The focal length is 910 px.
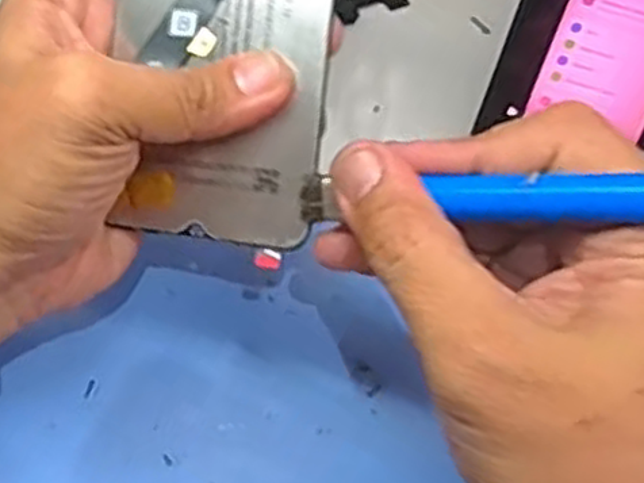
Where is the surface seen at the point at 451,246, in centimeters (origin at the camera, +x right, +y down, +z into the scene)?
(3.1, 0.1, 23.6)

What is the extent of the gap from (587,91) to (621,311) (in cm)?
16.5

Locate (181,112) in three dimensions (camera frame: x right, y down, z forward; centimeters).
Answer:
(-4.1, -3.7, 25.5)

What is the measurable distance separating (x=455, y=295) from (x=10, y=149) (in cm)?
12.0

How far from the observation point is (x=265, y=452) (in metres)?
0.335

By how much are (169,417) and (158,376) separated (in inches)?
0.60

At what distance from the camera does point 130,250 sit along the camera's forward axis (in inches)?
11.51

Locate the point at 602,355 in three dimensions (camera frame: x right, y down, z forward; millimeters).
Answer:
(61, 25, 224)

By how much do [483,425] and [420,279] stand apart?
0.036 meters

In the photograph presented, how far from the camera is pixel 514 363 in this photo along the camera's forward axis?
0.220m

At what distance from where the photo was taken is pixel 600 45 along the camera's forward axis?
36.7 cm

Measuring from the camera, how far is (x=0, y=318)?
0.271 meters

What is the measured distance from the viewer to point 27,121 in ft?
0.766

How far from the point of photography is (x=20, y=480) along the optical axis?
31.8 centimetres

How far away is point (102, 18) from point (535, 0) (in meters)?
0.176

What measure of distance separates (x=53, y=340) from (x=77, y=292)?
2.72 inches

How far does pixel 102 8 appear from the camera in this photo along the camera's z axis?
28.2 centimetres

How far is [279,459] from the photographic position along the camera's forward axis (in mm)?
335
